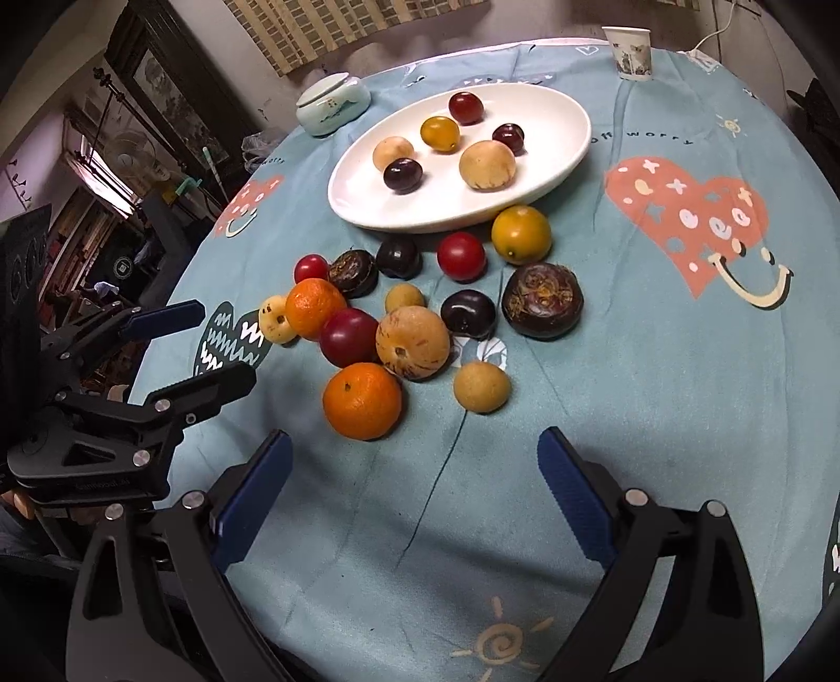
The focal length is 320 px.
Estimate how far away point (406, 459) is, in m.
0.17
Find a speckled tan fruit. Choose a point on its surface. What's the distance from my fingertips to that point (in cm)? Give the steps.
Where the fingertips would meet: at (418, 431), depth ≈ 12.9 cm
Speckled tan fruit: at (412, 339), depth ≈ 16.8 cm
Ahead = object depth − fingertip depth = 16.8 − 12.9 = 3.9 cm
Right of the fingertips ≈ -0.3 cm
Down from the fingertips ≈ -3.8 cm
Distance = √(ahead² + right² + down²) = √(3.9² + (-0.3)² + (-3.8)²) = 5.5 cm
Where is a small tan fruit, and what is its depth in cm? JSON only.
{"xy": [275, 328], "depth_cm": 23.3}
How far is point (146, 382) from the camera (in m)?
0.35
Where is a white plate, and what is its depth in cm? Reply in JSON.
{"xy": [555, 124], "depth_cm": 22.9}
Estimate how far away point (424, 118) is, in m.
0.32
